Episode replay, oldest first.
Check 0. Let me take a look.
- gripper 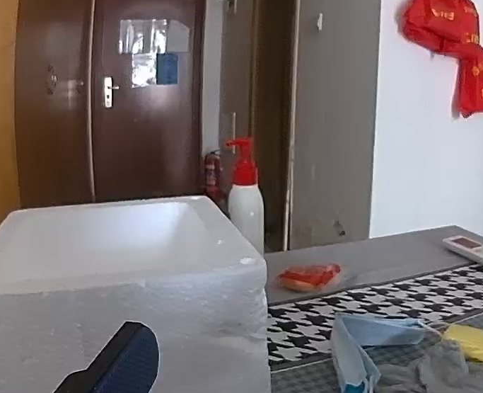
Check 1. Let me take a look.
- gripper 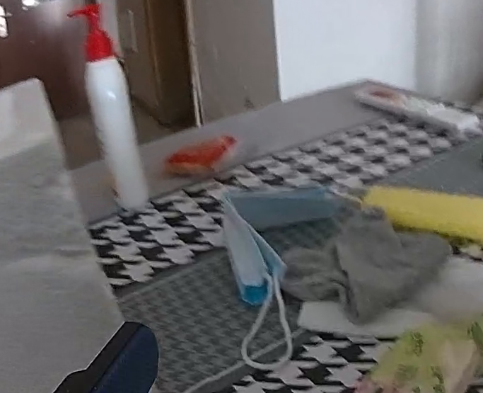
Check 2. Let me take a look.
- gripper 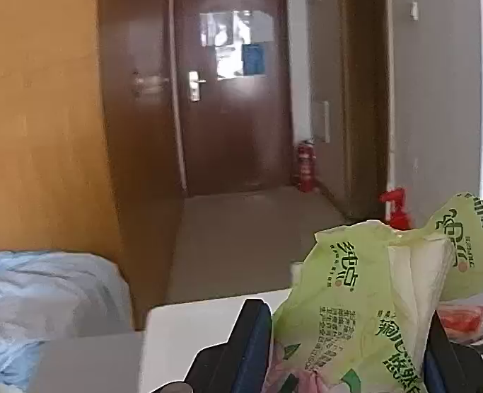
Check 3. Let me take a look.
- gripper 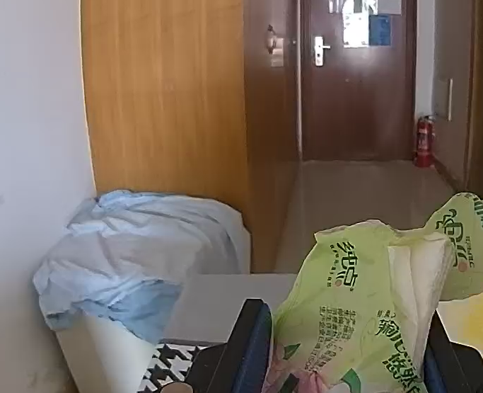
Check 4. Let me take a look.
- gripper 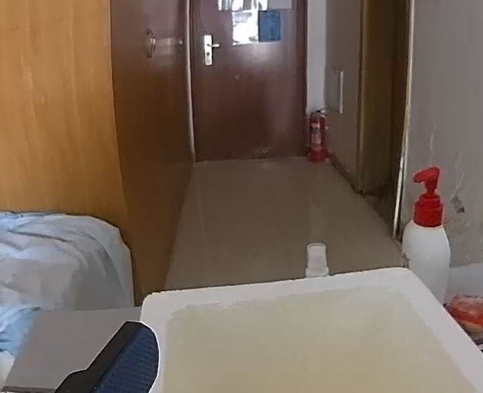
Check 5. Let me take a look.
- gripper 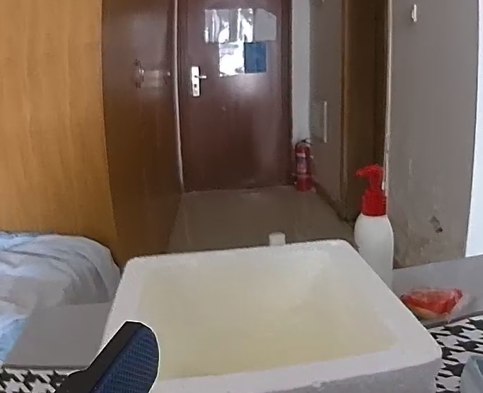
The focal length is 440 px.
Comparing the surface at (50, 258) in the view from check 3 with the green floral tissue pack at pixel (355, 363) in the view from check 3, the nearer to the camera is the green floral tissue pack at pixel (355, 363) in the view from check 3.
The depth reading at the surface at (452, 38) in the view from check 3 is 2.9 meters.
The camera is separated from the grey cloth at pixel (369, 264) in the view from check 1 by 0.3 meters.
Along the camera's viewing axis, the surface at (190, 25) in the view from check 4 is 3.6 meters out.
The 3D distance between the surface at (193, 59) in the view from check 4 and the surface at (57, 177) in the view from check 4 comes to 2.6 meters.
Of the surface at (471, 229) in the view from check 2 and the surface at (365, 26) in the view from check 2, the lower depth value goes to the surface at (471, 229) in the view from check 2.
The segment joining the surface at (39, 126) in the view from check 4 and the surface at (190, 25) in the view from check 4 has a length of 2.6 meters.
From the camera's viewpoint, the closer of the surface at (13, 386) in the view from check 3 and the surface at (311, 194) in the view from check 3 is the surface at (13, 386) in the view from check 3.
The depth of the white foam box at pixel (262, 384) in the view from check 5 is 0.2 meters.
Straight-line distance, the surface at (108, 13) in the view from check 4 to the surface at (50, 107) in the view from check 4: 0.3 meters.
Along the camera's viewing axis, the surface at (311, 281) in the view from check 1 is 0.3 meters out.
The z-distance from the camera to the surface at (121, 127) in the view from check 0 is 3.8 meters.
